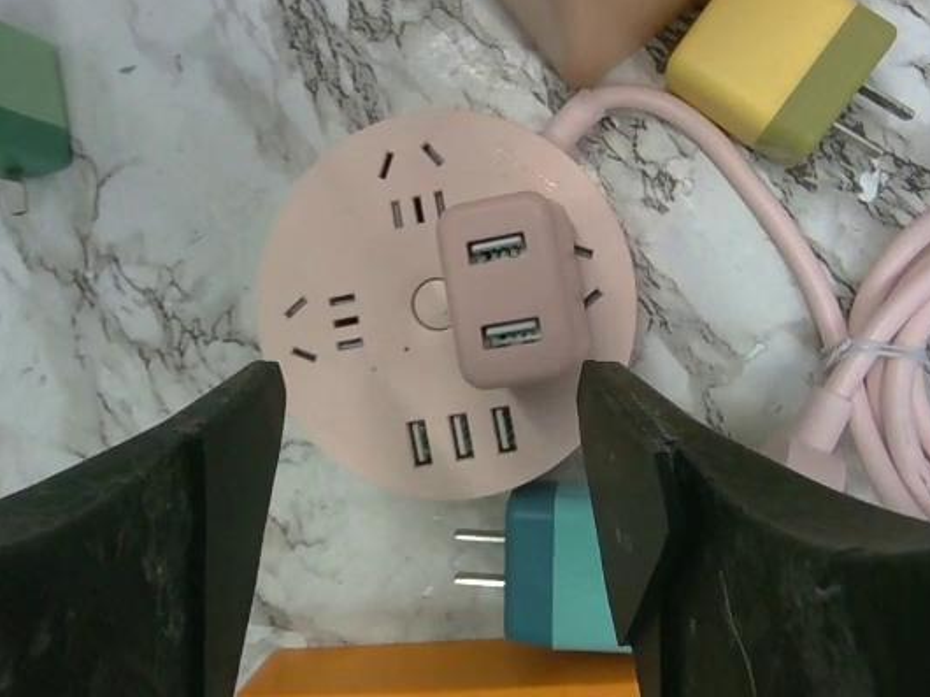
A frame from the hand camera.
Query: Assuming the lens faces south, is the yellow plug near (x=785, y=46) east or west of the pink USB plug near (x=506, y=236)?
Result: west
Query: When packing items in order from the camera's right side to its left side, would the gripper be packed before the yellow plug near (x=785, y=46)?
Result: no
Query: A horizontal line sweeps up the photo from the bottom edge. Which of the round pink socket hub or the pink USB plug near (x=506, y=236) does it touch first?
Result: the round pink socket hub
